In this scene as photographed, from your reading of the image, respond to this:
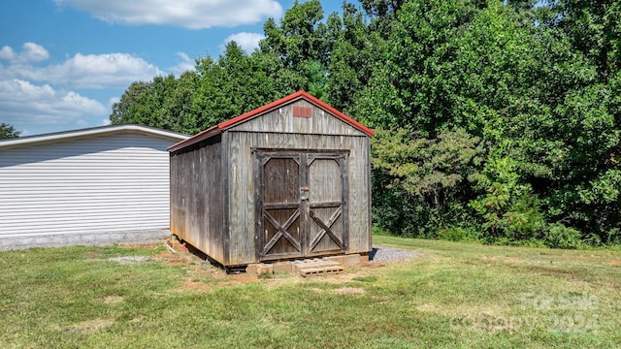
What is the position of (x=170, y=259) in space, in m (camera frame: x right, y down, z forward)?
(-3.21, 1.94, 10.42)

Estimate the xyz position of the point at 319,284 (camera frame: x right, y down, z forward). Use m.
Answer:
(0.15, 1.82, 7.54)

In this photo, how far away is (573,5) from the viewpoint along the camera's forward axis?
1486 cm

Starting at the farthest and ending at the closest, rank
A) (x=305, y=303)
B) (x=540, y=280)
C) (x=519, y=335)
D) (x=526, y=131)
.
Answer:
(x=526, y=131) > (x=540, y=280) > (x=305, y=303) > (x=519, y=335)

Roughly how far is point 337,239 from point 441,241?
684 cm

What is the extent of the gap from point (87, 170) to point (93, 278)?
686 centimetres

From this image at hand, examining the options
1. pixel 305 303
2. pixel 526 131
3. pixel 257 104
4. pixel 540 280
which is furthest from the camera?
pixel 257 104

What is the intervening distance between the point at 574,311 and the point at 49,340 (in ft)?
21.2

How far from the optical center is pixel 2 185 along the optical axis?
13.0 meters

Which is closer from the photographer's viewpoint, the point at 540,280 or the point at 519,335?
the point at 519,335

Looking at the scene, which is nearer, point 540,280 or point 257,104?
point 540,280

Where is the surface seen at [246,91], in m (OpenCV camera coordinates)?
(-4.12, -5.38, 29.53)

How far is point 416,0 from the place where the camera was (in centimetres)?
1883

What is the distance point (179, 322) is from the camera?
18.6 feet

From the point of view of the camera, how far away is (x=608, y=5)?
13.9 m

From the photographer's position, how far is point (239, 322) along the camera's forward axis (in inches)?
221

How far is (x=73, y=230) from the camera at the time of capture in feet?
45.4

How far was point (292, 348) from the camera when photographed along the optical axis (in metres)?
4.76

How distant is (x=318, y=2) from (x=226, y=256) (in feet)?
95.1

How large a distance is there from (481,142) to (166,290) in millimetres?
12879

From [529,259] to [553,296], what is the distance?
13.1 feet

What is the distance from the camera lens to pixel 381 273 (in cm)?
841

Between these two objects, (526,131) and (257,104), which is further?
(257,104)
